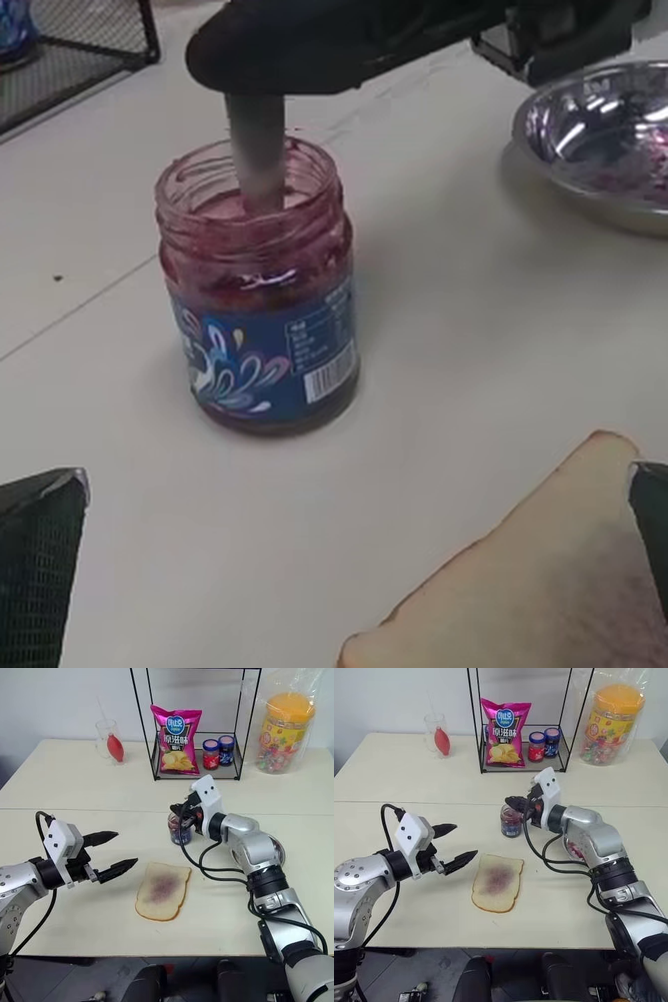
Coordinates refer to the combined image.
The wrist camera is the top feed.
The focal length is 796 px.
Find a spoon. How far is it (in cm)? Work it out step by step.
Location: (253, 151)
Opposite edges: (233, 150), (283, 150)
Size in pixels = 283 - 233 = 50 px
Actual size ≈ 1.4 cm
Depth = focal length × actual size / size in pixels = 796 × 1.4 / 50 = 22.3 cm
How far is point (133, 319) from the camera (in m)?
0.310
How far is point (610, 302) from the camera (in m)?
0.287
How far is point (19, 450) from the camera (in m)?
0.265
